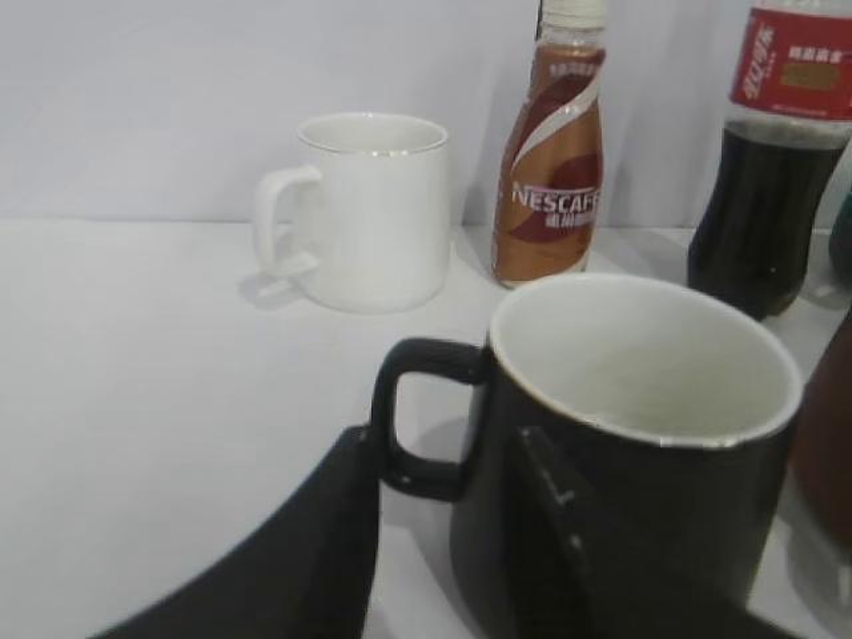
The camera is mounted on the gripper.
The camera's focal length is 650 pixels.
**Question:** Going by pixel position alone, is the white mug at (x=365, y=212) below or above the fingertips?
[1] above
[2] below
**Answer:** 1

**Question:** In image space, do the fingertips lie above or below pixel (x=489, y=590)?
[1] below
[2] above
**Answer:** 2

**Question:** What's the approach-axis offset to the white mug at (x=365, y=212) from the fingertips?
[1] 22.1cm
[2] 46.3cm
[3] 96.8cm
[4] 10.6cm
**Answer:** 1

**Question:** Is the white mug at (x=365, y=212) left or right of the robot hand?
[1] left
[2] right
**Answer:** 1

